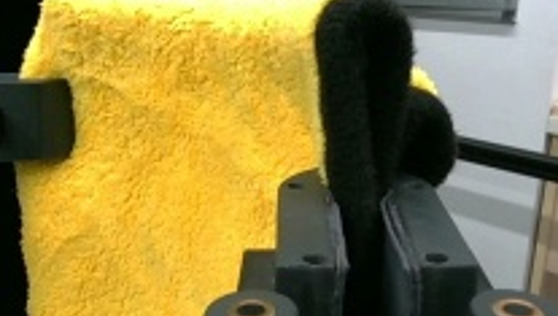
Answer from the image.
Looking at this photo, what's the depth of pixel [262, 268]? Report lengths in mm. Roughly 91 millimetres from the viewpoint.
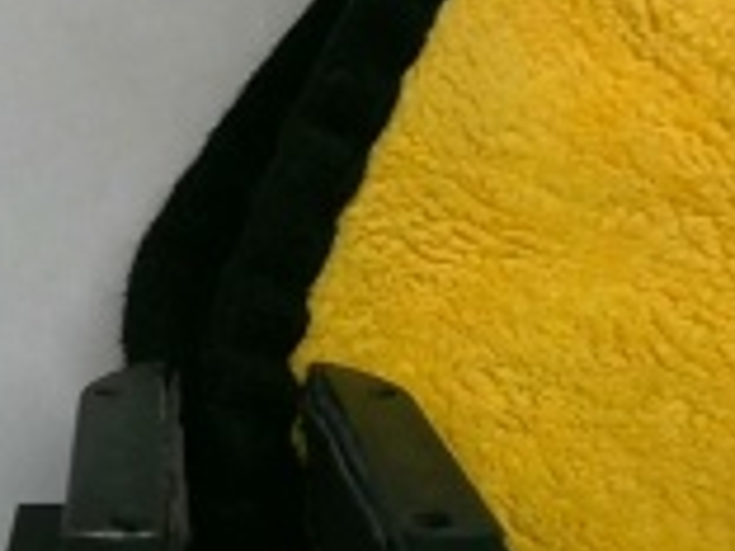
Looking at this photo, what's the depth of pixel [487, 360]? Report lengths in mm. Roughly 105 millimetres from the viewpoint.
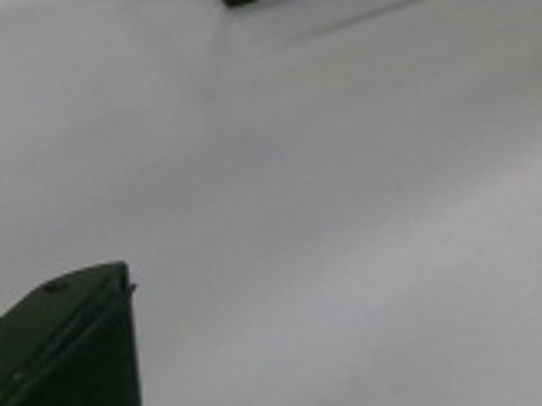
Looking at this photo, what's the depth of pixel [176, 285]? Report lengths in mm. Roughly 170 millimetres from the viewpoint.
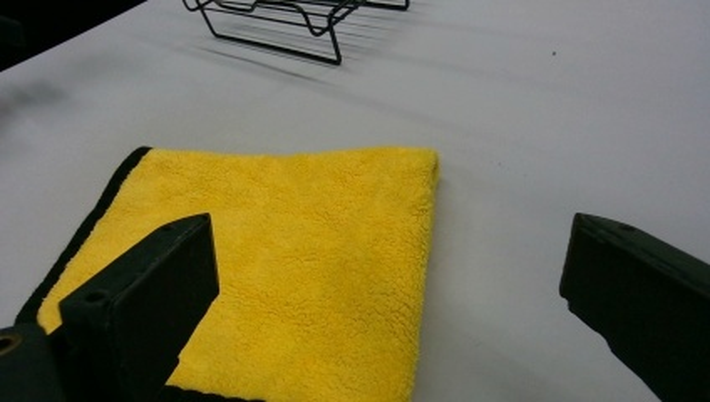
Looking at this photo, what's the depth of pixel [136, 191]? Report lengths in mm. Roughly 226 millimetres from the viewpoint.
